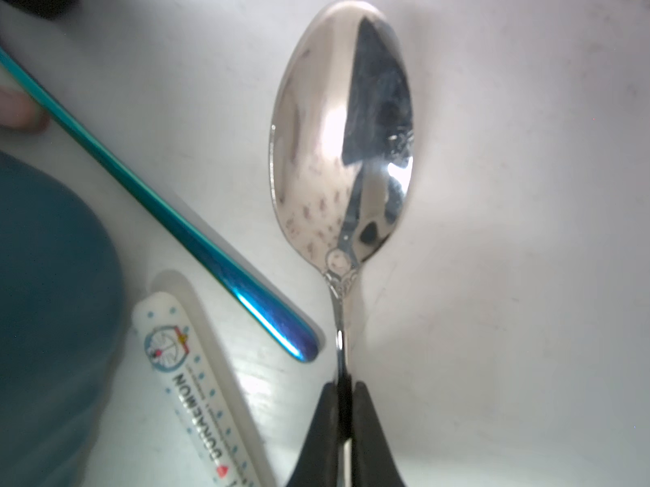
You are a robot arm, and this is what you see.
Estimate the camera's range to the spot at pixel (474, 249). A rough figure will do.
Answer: ~4 inches.
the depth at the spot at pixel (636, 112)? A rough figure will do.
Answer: ~3 inches.
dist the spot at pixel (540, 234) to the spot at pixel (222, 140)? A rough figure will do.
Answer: ~4 inches.
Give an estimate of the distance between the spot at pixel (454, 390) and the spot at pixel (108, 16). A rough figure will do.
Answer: ~6 inches.
